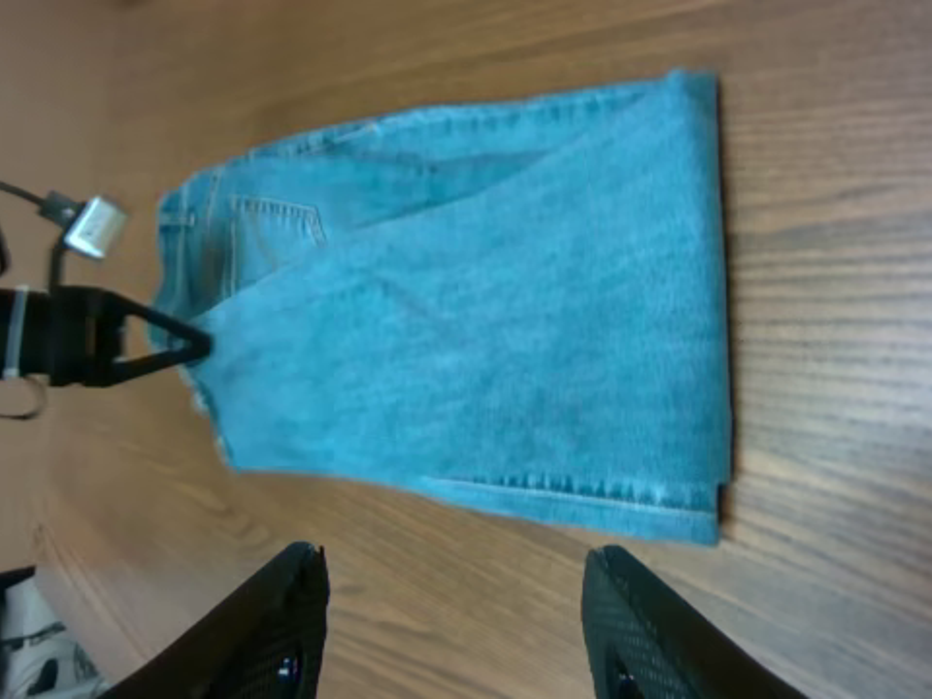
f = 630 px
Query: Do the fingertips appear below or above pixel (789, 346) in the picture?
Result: Below.
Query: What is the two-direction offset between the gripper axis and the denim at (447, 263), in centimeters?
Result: Left by 0.5cm; down by 4.6cm.
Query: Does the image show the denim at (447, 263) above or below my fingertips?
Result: Above.
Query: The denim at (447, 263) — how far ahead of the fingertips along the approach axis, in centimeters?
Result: 31.2cm.
